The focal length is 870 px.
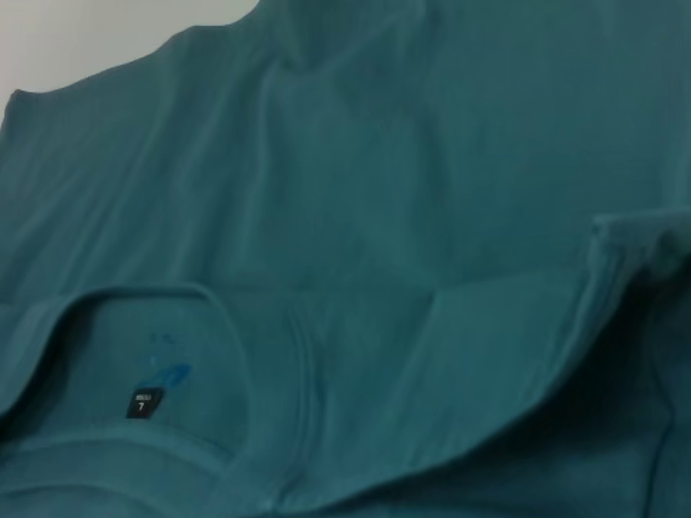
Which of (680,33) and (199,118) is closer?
(680,33)

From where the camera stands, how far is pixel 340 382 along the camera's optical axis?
0.323 m

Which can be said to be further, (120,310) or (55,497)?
(120,310)

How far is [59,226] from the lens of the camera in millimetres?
522

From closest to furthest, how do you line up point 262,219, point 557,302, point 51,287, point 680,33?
point 557,302 < point 680,33 < point 262,219 < point 51,287

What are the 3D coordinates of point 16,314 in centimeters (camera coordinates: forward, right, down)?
(48.1, -17.6, 3.0)

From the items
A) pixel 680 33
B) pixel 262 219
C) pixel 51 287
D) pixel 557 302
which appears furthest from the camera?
pixel 51 287

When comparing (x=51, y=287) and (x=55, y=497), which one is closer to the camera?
(x=55, y=497)

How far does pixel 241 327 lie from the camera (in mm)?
371

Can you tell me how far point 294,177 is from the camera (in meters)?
0.424

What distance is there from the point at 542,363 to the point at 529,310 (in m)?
0.026

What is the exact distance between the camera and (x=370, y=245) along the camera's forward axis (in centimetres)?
36.3

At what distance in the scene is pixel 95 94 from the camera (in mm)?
618

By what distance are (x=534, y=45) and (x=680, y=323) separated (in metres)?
0.175

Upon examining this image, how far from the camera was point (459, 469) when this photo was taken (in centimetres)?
26.8

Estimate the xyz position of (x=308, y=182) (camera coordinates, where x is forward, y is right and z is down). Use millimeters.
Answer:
(416, -17, -37)

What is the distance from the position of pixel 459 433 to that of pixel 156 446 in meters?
0.136

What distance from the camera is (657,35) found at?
354 millimetres

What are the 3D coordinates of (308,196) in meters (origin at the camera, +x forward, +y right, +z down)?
(0.409, -0.017, -0.029)

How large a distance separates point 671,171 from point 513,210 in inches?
2.32

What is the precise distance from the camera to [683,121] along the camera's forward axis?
0.317 m

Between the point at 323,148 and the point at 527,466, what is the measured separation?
8.49 inches

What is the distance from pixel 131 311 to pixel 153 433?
88 mm
